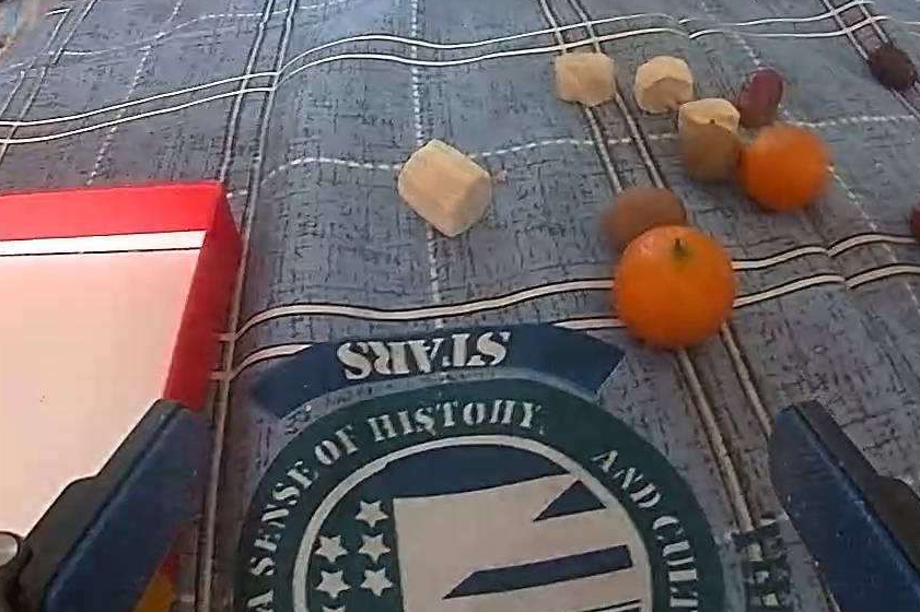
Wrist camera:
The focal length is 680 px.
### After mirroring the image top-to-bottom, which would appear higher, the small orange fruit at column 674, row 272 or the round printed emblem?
The round printed emblem

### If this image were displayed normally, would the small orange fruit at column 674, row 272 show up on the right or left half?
Right

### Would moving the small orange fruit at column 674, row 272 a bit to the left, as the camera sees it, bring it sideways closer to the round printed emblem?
Yes

